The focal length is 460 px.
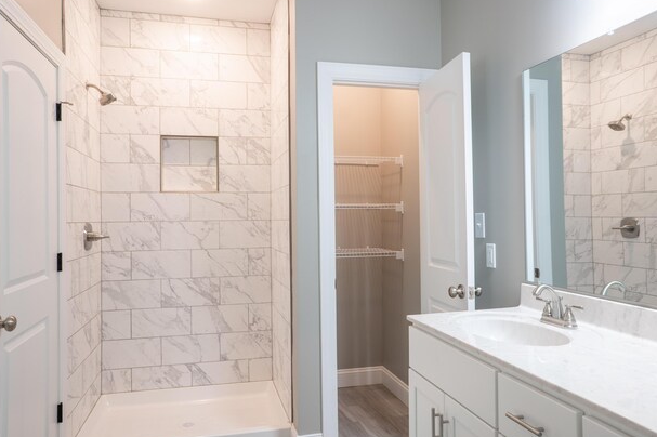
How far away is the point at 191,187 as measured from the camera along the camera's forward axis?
11.0ft

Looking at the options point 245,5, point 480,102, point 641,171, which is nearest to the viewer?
point 641,171

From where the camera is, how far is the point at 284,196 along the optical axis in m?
2.83

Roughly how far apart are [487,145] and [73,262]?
2267 mm

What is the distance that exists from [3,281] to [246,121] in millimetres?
2008

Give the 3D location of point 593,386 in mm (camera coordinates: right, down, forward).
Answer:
(607, 385, 1065)

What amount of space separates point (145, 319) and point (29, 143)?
1.62 metres

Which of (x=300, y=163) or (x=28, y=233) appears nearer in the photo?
(x=28, y=233)

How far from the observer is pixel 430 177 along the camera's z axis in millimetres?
2532

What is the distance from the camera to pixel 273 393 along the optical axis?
10.6ft

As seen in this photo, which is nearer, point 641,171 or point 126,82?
point 641,171

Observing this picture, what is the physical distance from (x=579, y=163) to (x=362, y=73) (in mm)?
1274

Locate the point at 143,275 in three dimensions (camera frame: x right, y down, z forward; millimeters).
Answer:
(-1283, 393, 3234)

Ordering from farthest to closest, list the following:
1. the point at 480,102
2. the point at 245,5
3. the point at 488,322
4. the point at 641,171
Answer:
the point at 245,5
the point at 480,102
the point at 488,322
the point at 641,171

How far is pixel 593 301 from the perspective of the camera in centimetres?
169

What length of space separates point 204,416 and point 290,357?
78cm

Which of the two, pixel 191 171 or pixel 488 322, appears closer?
pixel 488 322

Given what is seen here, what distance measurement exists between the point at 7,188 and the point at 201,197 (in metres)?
1.57

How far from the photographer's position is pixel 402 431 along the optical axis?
116 inches

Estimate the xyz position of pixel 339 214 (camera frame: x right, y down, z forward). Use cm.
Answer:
(9, -3, 375)

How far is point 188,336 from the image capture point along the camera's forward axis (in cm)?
331

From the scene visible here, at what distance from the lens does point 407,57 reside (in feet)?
8.81

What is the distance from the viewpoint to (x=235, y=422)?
9.39 ft
